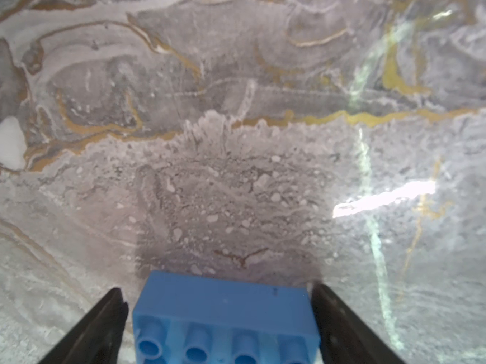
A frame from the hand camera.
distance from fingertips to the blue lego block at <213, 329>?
1.6 cm

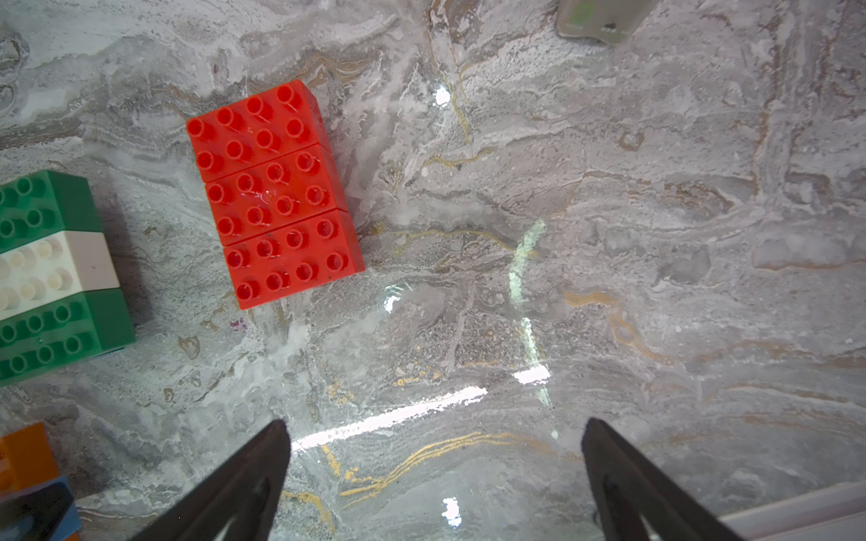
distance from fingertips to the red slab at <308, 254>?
10.5 cm

